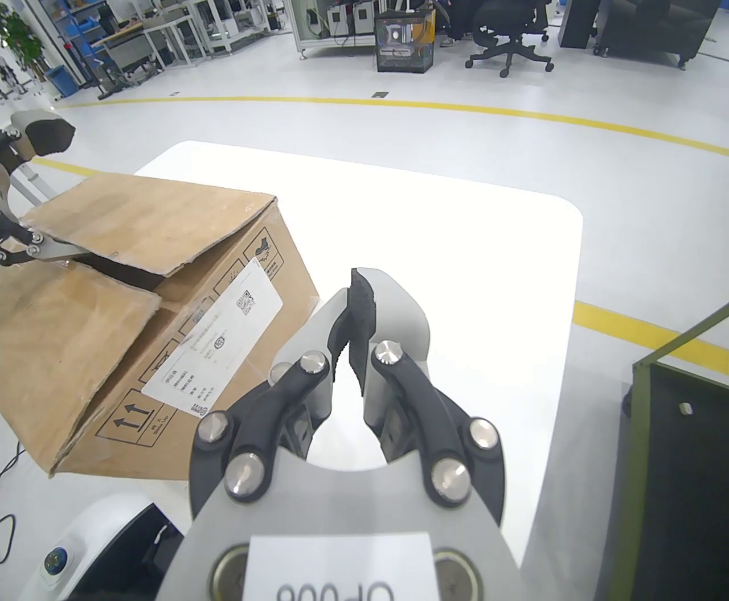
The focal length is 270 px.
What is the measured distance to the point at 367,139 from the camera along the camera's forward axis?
5.839 feet

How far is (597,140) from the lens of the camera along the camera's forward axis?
1.42 metres

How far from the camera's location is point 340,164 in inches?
21.83

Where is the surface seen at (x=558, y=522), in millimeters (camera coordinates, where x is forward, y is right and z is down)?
(615, 524, 575)

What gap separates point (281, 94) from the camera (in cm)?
249.1

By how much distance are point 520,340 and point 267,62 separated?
4234mm

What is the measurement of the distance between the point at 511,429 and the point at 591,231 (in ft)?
4.14

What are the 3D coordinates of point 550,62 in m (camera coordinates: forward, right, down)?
(1.983, 1.623, -1.854)

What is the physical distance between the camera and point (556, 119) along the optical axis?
62.85 inches

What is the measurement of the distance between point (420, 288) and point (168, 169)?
71.9 centimetres

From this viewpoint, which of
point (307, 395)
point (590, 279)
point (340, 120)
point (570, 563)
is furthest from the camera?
point (340, 120)

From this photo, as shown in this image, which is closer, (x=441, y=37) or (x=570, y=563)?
(x=570, y=563)

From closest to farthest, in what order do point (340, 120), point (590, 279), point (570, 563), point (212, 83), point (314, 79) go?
point (570, 563) → point (590, 279) → point (340, 120) → point (314, 79) → point (212, 83)

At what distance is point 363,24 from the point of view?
100.89 inches

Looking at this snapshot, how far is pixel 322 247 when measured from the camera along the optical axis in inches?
17.02

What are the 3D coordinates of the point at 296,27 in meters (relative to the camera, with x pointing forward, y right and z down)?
(2.827, -0.581, -2.914)

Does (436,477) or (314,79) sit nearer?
(436,477)

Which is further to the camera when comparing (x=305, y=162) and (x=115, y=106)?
(x=115, y=106)

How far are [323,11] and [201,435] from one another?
13.069 ft

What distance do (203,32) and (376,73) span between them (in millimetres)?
3131

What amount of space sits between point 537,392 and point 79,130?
4.93m

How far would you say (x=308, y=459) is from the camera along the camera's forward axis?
0.888 feet

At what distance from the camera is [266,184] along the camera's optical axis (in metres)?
0.56
